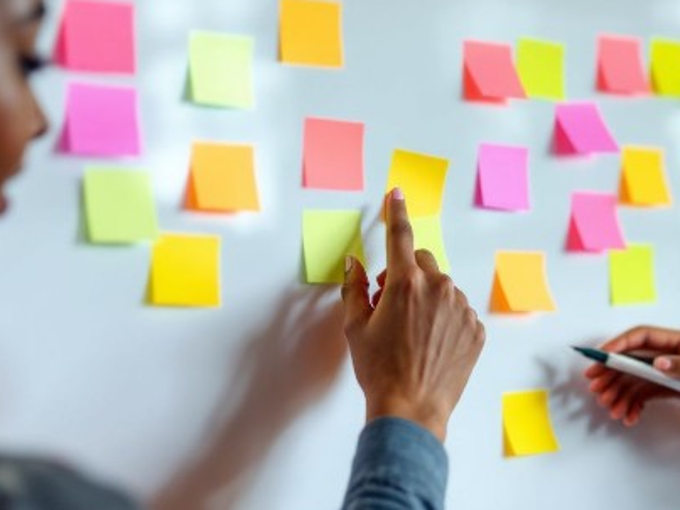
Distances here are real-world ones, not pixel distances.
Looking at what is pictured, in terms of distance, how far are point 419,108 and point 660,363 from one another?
341 millimetres

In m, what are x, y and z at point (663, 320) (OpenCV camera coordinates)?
(0.34, 0.07, 1.11)

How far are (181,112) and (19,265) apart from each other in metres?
0.18

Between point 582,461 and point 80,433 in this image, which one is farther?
point 582,461

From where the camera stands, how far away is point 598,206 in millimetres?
1084

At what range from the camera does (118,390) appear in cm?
88

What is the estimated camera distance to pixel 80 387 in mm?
871

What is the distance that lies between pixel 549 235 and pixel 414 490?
365mm

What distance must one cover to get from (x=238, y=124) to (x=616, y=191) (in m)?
0.41

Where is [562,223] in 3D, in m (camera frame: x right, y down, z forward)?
(0.22, -0.03, 1.07)

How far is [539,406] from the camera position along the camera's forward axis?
3.41ft

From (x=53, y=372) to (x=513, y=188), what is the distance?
462 mm

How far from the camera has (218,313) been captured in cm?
92

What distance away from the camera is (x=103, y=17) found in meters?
0.89

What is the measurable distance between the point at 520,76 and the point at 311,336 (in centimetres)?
34

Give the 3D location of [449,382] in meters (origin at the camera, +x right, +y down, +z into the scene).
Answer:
(0.09, 0.11, 0.88)

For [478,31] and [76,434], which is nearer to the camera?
[76,434]

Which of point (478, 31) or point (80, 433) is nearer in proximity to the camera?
point (80, 433)

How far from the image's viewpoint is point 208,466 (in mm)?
915

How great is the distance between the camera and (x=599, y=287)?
108 centimetres

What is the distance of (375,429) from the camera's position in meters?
0.83
